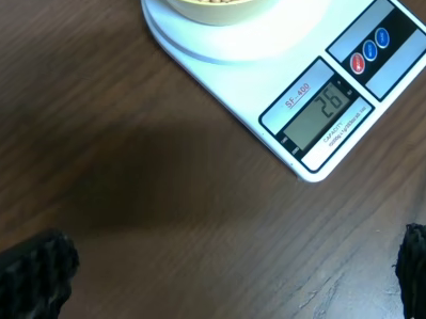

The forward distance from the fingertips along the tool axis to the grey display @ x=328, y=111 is 15 cm.
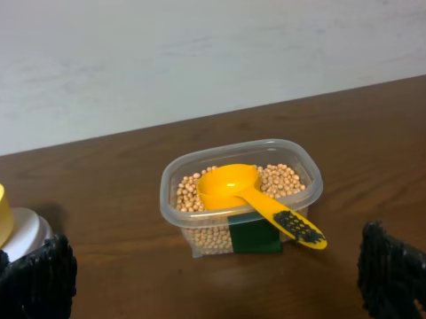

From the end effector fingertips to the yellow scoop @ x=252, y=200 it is 16 cm.
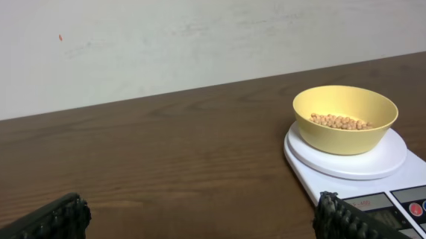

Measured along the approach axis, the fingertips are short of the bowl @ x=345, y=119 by 23 cm.
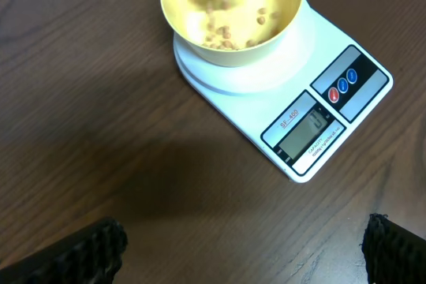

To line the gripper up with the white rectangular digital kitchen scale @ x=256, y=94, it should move 1 cm to the right and 1 cm up.
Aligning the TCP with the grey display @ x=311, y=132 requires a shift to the right.
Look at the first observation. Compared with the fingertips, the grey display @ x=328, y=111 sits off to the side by 6 cm to the right.
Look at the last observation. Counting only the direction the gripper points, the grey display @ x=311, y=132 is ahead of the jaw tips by 15 cm.
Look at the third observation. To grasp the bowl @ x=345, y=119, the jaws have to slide right.
